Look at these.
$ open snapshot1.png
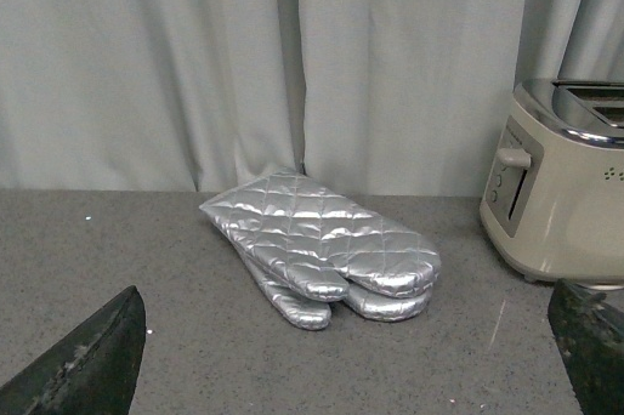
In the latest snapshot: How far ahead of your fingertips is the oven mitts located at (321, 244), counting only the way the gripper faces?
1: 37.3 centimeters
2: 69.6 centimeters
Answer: 1: 37.3 centimeters
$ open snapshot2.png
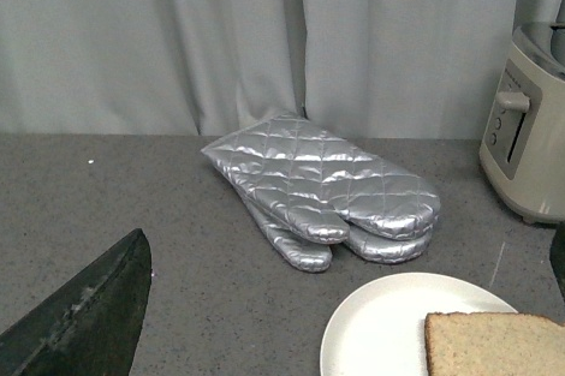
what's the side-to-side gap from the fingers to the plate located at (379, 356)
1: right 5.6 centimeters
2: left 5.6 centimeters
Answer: 1: right 5.6 centimeters
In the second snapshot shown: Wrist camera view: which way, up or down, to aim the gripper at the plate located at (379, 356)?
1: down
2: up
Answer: 1: down
